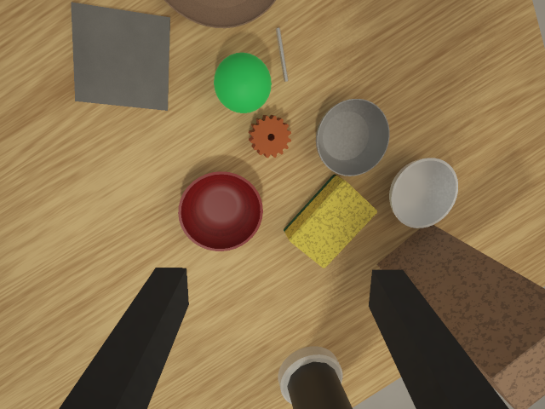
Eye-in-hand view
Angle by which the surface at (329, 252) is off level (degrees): 0
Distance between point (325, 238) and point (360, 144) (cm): 11.8
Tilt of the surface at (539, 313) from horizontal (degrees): 90
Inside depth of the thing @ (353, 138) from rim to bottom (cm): 2.3
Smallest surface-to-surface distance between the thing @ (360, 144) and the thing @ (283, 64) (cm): 5.3
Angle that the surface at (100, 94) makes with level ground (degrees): 0
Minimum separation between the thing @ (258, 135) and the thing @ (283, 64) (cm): 3.7
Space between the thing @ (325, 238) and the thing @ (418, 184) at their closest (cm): 2.0
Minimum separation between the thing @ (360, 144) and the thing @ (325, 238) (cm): 0.4
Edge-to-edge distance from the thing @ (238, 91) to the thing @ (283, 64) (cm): 2.6
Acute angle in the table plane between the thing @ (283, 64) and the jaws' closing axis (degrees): 79
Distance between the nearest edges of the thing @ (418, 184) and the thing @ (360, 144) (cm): 3.0
